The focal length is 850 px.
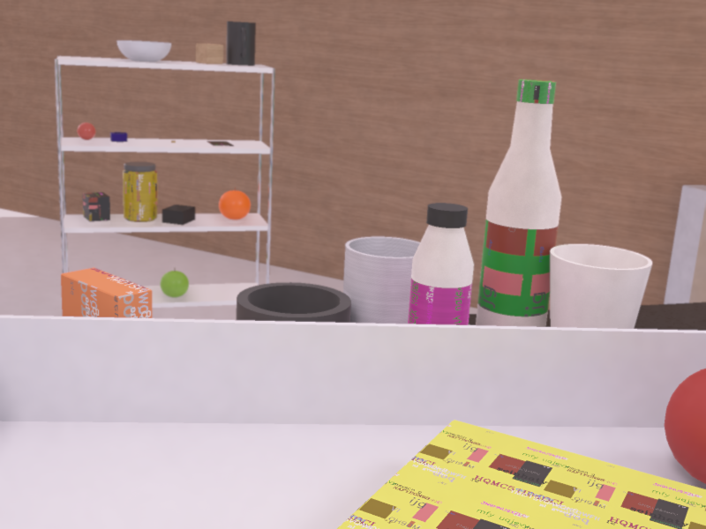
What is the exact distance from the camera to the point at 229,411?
22.57 inches

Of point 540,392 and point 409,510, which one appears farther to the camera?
point 540,392

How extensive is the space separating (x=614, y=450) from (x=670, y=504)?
0.411 ft

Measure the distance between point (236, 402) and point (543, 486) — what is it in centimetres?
21.6

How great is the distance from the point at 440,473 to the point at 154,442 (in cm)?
19.3

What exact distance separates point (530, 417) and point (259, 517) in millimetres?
219

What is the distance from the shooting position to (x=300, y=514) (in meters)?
0.473

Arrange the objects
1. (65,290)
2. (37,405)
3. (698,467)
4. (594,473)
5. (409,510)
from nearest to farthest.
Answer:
(409,510) < (594,473) < (698,467) < (37,405) < (65,290)

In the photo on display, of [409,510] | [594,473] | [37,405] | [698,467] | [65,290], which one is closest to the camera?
[409,510]

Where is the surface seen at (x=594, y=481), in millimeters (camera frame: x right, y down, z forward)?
(131, 118, 463)

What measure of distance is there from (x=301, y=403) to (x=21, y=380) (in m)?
0.183

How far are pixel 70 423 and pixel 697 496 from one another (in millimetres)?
386

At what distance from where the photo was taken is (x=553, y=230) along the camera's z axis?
27.59 inches

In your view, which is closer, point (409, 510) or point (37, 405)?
point (409, 510)

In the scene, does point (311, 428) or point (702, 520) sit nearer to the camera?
point (702, 520)

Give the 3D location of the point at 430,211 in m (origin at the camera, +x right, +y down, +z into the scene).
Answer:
(0.057, -0.039, 0.630)

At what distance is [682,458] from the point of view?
0.515 metres

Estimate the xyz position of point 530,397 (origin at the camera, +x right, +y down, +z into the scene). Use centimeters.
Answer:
(12.3, 9.2, 59.1)

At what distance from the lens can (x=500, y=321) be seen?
71.4 cm

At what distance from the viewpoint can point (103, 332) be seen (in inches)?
21.68

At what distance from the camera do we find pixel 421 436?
57.2 cm

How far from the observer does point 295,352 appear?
566mm

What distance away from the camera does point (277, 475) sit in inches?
20.16
